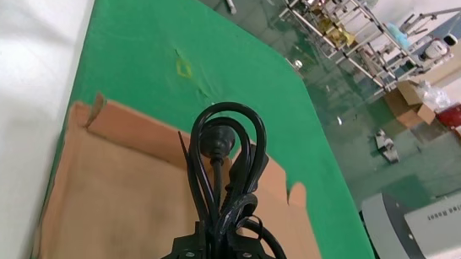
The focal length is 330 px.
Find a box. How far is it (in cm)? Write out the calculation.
Location: (409, 110)
Edge pixels: (395, 88), (420, 122)
Apparent size = sqrt((420 - 395)**2 + (122 - 88)**2) = 42 px
Real size ~ 59.8 cm
Distance from the camera = focal length * real size / apparent size = 330 * 59.8 / 42 = 469.9 cm
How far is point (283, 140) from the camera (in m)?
0.657
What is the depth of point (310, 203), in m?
0.586
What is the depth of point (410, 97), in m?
4.722
